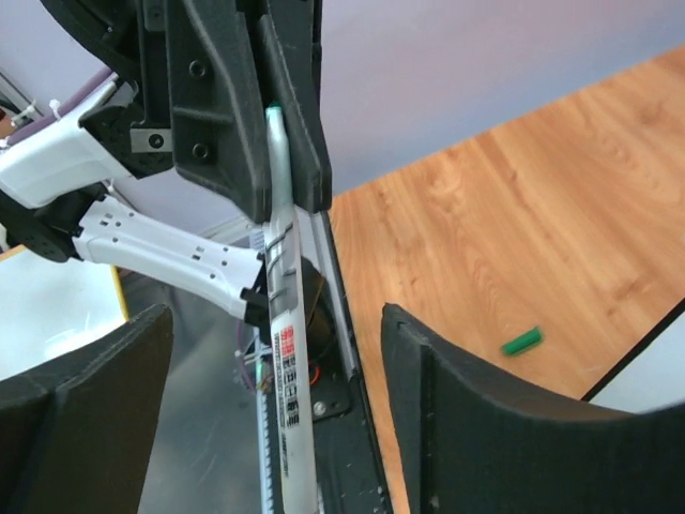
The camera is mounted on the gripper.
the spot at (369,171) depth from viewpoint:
783mm
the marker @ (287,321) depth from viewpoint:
127mm
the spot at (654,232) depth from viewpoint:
512mm
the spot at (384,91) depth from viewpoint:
685mm
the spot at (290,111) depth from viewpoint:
123mm
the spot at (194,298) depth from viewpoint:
719mm
